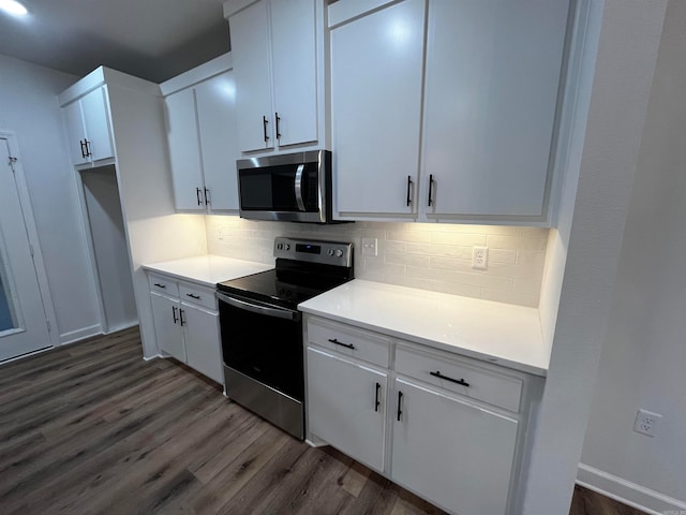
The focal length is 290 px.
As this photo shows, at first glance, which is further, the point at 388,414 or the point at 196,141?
the point at 196,141

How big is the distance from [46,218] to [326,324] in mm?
3161

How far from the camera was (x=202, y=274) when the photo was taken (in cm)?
223

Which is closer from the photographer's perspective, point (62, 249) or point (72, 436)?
point (72, 436)

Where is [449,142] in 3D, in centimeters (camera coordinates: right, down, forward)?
(48, -52, 128)

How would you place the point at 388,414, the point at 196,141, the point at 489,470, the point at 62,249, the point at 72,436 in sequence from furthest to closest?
the point at 62,249 → the point at 196,141 → the point at 72,436 → the point at 388,414 → the point at 489,470

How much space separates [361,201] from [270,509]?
1608mm

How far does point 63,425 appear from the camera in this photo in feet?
6.34

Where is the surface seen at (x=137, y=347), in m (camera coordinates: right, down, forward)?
(-2.12, 0.92, 2.95)

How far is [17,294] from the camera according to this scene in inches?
106

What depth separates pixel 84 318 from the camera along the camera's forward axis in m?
3.13

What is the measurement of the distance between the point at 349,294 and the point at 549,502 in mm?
1161

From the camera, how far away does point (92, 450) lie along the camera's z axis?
5.69 ft

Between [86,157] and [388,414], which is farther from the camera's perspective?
[86,157]

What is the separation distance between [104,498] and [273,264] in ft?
5.46

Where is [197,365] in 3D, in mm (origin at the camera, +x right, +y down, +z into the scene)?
(-1176, 873, 2314)

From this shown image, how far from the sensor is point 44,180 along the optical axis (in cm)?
273

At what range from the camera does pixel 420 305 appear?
4.99 feet

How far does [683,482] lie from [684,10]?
76.5 inches

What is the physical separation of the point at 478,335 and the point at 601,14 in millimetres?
1044

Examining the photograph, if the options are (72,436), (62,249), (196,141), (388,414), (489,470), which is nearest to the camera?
(489,470)

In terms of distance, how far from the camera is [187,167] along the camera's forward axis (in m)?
2.49

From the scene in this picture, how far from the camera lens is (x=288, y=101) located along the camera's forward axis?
168 centimetres
